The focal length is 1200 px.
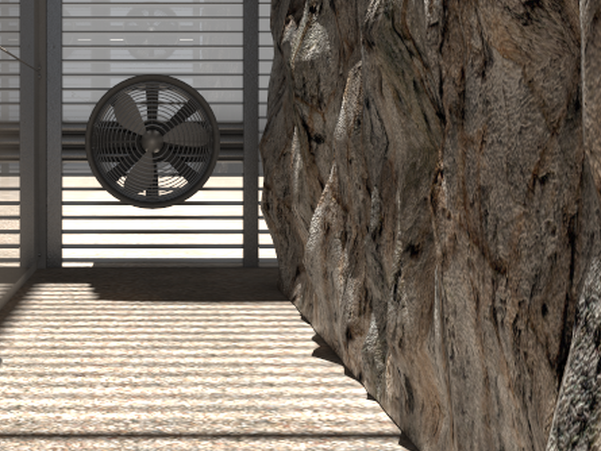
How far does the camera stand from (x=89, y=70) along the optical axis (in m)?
15.4

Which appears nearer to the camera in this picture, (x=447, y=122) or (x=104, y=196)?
(x=447, y=122)

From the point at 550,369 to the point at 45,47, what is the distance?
11.7 m

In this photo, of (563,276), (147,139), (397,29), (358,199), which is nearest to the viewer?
(563,276)

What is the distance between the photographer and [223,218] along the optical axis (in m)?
15.5

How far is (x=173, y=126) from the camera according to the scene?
598 inches

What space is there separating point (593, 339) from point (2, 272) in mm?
8319

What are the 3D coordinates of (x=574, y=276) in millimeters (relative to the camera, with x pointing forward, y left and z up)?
(4314, -937, -170)

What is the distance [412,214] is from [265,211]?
20.6 ft

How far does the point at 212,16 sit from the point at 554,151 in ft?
37.0

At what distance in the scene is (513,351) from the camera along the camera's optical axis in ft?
15.8

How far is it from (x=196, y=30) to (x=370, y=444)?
9.74 m

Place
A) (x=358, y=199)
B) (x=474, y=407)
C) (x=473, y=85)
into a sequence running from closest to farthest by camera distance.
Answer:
(x=473, y=85) < (x=474, y=407) < (x=358, y=199)

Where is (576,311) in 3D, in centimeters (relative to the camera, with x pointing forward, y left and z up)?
(420, -92, -28)

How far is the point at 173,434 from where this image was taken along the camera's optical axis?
678 cm

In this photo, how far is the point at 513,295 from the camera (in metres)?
4.76

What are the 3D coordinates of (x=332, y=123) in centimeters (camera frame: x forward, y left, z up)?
(964, -25, 82)

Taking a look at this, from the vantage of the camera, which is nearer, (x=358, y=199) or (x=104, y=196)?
(x=358, y=199)

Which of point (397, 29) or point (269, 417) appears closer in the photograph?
point (397, 29)

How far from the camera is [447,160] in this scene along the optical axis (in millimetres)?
5372

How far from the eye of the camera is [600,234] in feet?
13.2

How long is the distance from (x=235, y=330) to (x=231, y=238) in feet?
17.4

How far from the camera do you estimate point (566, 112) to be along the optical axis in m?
4.51
